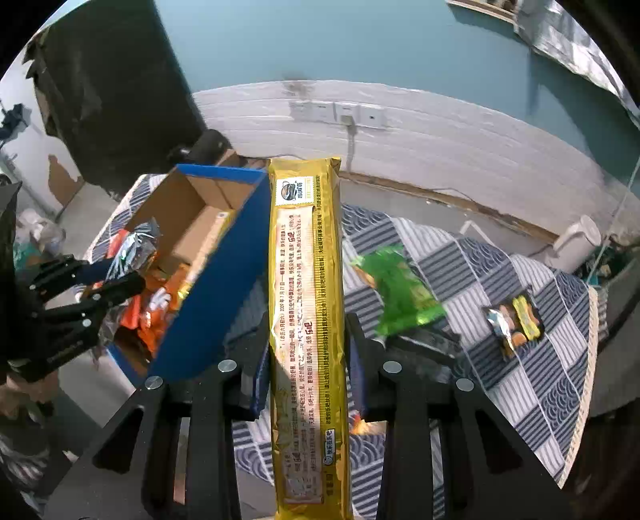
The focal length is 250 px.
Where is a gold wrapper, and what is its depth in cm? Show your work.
Position in the image: (306, 300)
Endpoints: (269, 340), (343, 337)
Span in pixels = √((343 − 269)² + (340 − 337)²) = 74 px
True span ≈ 3.1 cm
Distance from the camera = focal length × true span ÷ span in pixels = 250 × 3.1 ÷ 74 = 10.5 cm
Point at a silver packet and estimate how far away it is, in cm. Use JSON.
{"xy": [136, 248], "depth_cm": 16.3}
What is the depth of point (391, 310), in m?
0.25
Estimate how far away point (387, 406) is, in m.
0.07
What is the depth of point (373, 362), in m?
0.08
